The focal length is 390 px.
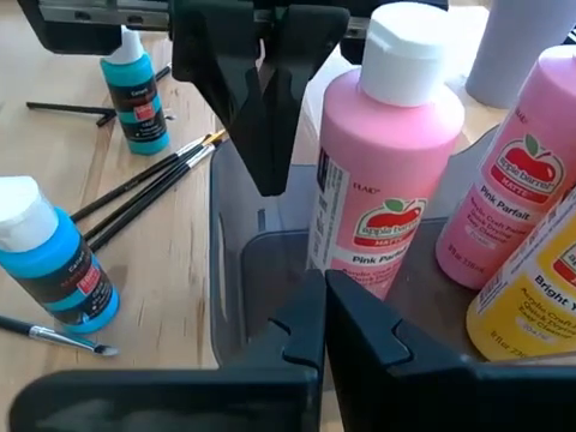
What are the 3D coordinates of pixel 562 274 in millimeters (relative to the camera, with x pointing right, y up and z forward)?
(110, -23, 152)

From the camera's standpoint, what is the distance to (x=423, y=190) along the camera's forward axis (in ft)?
0.459

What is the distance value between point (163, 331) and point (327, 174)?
14.2 centimetres

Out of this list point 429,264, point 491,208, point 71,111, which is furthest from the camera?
point 71,111

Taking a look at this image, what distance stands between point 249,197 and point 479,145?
0.149 m

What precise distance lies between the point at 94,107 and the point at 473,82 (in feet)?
1.201

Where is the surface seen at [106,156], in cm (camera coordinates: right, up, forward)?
(-14.8, 4.8, 31.6)

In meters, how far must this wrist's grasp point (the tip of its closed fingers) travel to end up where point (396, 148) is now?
0.048

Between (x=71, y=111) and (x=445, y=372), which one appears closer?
(x=445, y=372)

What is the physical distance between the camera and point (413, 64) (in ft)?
0.370

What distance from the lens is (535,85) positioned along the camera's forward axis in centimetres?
15.7

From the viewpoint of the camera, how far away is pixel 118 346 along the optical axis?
218 mm

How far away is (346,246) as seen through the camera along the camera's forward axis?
6.50 inches

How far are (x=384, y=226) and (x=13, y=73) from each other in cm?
42.0

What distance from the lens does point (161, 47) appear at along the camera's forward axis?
1.423 ft

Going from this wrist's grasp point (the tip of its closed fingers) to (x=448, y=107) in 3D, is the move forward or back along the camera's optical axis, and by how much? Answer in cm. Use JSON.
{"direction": "forward", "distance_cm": 2.1}

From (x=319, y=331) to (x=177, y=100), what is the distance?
0.347 meters

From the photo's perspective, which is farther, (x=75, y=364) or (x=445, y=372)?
(x=75, y=364)

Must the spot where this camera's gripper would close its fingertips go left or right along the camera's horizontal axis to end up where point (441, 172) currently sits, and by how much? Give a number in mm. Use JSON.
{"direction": "right", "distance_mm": 44}

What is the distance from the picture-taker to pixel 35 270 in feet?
0.558

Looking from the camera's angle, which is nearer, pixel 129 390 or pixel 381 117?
pixel 129 390

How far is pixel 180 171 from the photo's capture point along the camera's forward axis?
30.4cm

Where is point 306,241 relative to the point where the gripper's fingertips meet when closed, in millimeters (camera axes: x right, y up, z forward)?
(1, 1, 159)

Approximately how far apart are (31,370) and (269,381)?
231mm

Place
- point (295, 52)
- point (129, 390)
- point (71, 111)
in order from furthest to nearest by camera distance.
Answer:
1. point (71, 111)
2. point (295, 52)
3. point (129, 390)

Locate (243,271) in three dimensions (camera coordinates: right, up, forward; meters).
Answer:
(-0.029, -0.036, 0.251)

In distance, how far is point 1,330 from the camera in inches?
8.71
